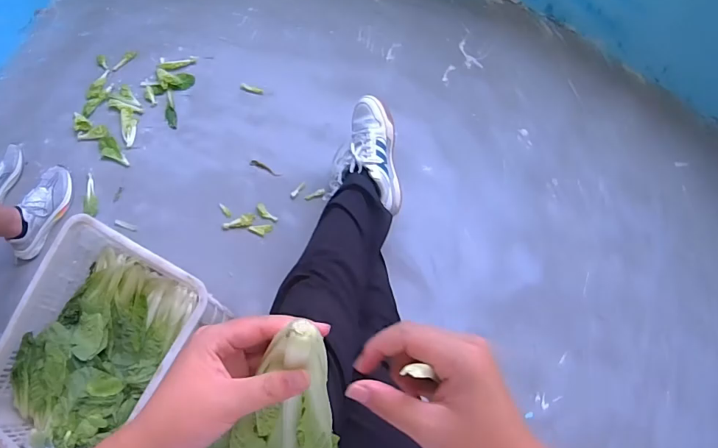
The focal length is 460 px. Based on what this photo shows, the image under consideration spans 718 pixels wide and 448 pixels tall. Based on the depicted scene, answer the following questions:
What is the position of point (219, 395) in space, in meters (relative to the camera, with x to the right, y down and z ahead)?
(-0.088, 0.110, 0.268)

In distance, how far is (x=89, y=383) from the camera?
757 millimetres

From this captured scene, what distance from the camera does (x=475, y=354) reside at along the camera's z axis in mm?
274

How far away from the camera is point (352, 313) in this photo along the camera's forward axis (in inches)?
27.87

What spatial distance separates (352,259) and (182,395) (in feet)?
1.865

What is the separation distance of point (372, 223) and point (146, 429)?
70.1 cm

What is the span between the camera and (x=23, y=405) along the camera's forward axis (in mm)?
744

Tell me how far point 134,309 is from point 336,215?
481 mm

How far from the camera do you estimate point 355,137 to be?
1019 mm

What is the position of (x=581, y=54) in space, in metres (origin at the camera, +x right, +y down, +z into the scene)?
(0.902, -0.681, 1.560)

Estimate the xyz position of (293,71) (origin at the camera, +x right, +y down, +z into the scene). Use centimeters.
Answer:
(-18.3, -47.2, 133.5)

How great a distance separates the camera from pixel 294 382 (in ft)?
0.910

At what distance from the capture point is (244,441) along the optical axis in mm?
336

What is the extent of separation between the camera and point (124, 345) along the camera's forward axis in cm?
86.1

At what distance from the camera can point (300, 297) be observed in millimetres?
671
